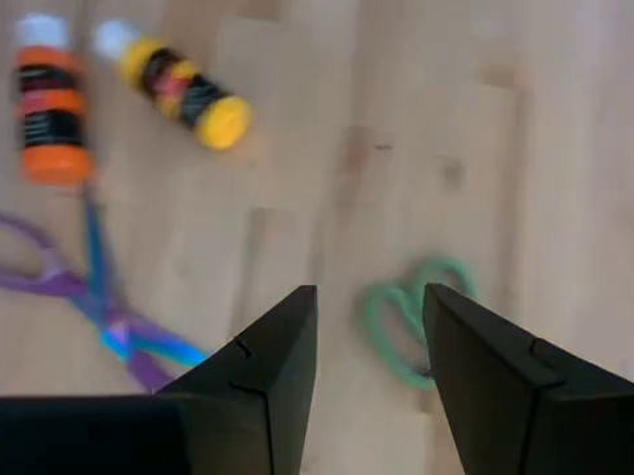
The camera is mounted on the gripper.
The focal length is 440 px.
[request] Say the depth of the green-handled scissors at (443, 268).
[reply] ~10.9 inches
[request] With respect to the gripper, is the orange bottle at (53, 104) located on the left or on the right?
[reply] Left
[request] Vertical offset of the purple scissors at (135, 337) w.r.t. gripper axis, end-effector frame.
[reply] 3.6 inches down
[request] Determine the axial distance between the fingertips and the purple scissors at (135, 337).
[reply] ~4.8 inches
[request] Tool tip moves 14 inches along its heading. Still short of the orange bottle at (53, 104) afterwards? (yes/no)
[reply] No
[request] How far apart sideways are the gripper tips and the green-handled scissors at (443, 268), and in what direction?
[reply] 2.1 inches to the right
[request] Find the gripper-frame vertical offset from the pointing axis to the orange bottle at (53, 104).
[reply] 1.5 inches up
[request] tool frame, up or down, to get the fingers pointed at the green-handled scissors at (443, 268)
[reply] Down
